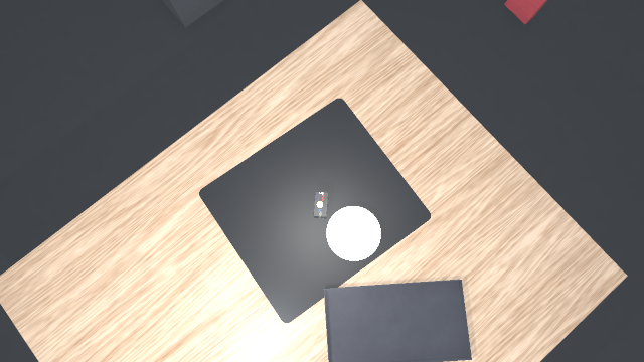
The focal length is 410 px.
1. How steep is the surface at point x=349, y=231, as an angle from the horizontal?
0°.
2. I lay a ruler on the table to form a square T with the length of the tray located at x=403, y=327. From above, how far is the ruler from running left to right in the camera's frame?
86°.
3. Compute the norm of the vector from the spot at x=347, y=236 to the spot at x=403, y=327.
0.264 m.
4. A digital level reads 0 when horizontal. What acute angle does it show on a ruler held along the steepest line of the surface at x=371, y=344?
0°.
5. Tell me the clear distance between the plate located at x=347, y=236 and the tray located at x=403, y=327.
0.063 m.
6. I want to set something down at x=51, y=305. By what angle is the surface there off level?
0°.
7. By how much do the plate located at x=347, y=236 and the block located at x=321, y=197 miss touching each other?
0.010 m.
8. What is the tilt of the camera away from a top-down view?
11°.
